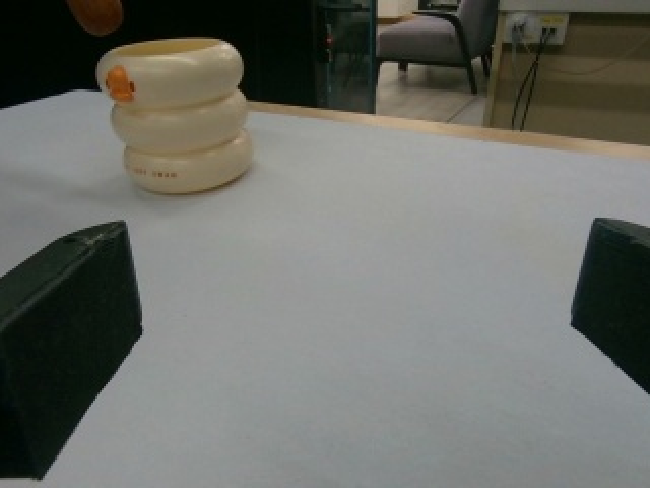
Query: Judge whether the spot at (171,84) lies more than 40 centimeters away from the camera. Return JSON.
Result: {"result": false}
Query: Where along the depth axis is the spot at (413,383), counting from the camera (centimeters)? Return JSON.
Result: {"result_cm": 17.9}
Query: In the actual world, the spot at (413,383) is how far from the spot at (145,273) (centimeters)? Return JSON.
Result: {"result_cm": 16.2}
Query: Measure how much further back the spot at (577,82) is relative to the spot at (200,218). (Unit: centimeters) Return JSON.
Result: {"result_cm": 100.3}
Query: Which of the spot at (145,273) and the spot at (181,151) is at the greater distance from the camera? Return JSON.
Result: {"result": "spot at (181,151)"}
